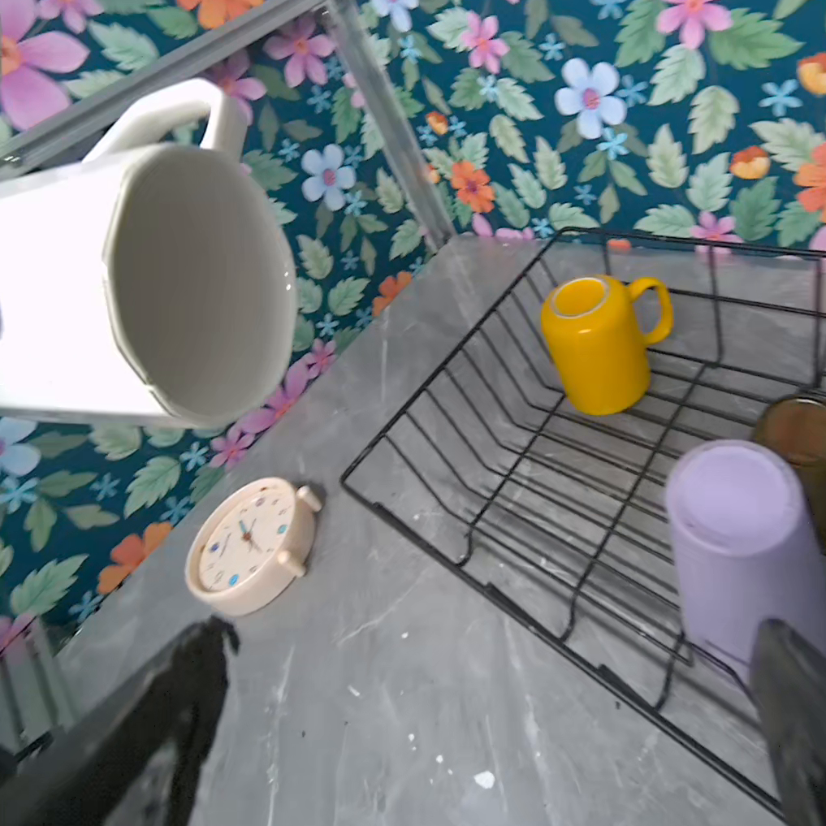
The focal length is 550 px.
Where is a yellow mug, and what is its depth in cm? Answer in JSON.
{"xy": [594, 336], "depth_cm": 44.6}
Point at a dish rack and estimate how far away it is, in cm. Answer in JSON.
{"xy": [518, 485], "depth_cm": 51.1}
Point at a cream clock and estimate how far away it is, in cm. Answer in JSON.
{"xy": [252, 542], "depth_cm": 54.9}
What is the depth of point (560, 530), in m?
0.46
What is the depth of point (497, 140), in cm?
76.8
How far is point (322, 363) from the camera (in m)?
0.87
